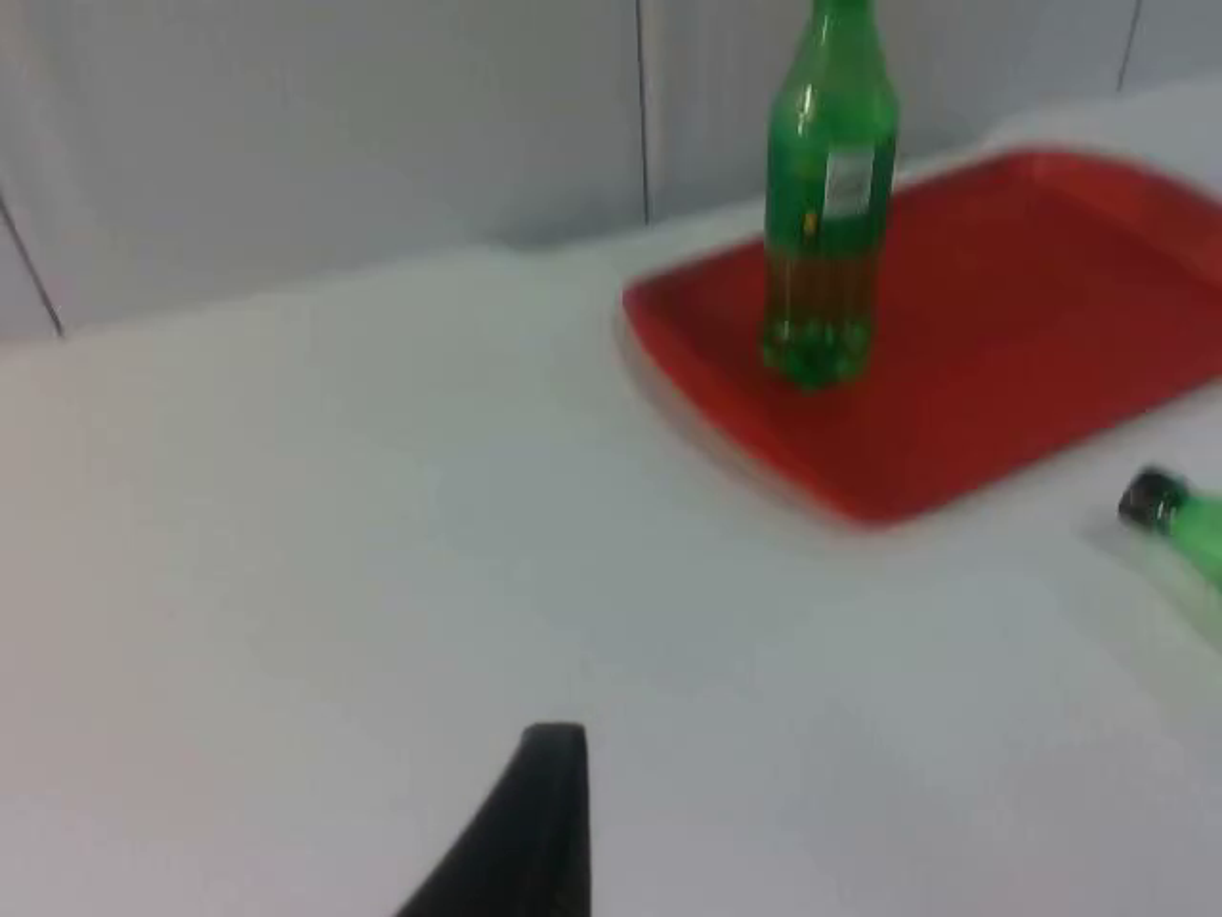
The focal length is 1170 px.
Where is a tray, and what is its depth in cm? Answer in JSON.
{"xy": [1051, 281], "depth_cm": 73.9}
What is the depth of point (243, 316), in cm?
75.1
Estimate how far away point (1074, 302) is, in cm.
72.2
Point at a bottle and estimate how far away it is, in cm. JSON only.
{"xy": [833, 128], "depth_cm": 55.8}
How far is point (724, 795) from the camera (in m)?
0.472
